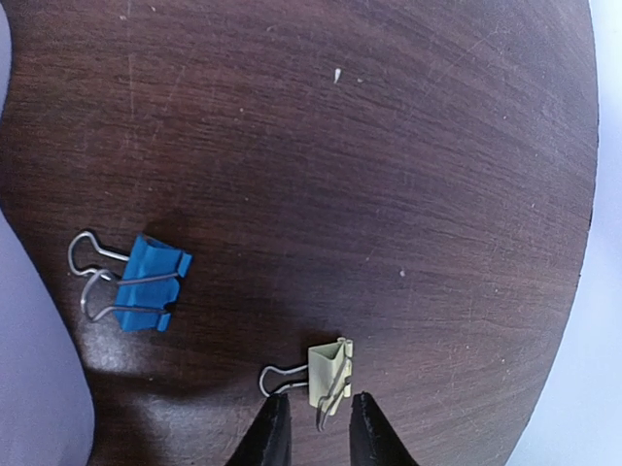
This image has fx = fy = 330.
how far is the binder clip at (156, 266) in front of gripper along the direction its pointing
0.008 m
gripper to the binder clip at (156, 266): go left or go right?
Left
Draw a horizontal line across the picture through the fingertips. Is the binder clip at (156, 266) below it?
No
